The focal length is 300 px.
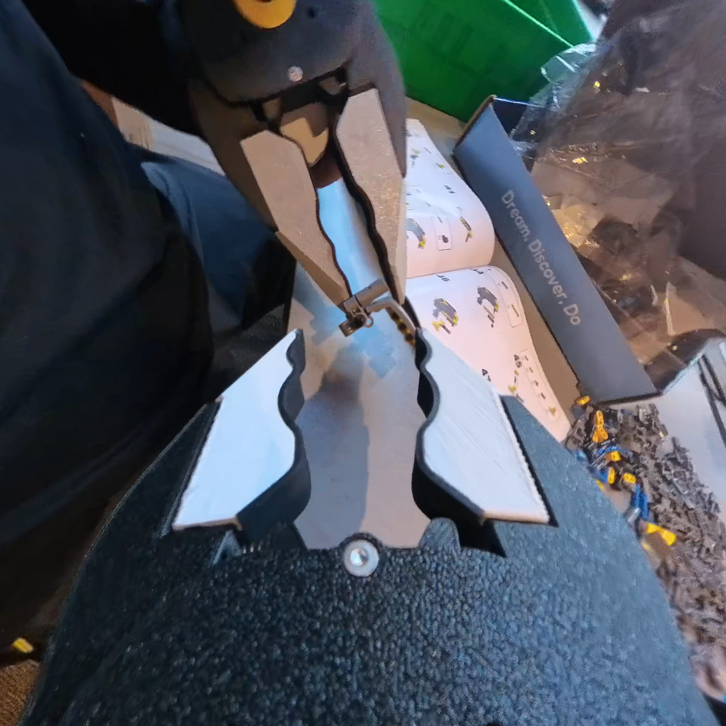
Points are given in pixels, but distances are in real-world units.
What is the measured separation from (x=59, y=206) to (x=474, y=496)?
0.599ft

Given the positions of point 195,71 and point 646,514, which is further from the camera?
point 646,514

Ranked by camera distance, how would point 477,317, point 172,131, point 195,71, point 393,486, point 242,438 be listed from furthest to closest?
point 172,131 > point 477,317 > point 393,486 > point 195,71 > point 242,438

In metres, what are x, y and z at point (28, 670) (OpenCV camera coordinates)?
(-0.223, 0.205, 0.203)

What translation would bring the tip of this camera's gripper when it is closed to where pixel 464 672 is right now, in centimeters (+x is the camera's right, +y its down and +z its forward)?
(1.4, 5.5, -11.3)

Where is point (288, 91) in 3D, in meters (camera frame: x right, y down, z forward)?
(-0.033, -0.122, 0.137)

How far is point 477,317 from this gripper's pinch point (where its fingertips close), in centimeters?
15.0

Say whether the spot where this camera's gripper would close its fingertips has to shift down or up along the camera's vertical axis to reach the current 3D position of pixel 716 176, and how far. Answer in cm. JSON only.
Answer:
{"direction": "up", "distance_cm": 15.5}

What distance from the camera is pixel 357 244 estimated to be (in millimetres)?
249

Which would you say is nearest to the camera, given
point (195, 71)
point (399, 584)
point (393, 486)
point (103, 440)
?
point (399, 584)

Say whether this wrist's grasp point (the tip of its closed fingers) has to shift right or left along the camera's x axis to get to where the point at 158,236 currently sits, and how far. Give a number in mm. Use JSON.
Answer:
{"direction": "left", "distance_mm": 119}

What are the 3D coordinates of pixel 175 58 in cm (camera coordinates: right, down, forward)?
(-10.5, -17.1, 17.1)

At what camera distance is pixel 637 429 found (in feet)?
1.03

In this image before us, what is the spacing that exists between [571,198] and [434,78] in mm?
196

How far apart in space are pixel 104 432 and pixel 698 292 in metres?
0.51

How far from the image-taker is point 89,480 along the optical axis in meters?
0.15

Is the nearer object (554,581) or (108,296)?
(554,581)

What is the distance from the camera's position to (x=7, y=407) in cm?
11.6

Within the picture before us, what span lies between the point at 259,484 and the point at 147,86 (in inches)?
10.84

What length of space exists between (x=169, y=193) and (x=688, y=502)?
2.028 ft

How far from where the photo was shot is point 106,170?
147 millimetres

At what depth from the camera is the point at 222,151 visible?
140 mm

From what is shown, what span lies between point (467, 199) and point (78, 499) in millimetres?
362

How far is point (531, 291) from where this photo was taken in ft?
1.06

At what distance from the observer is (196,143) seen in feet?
3.21

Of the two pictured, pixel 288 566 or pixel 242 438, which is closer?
pixel 288 566

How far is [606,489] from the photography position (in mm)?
279
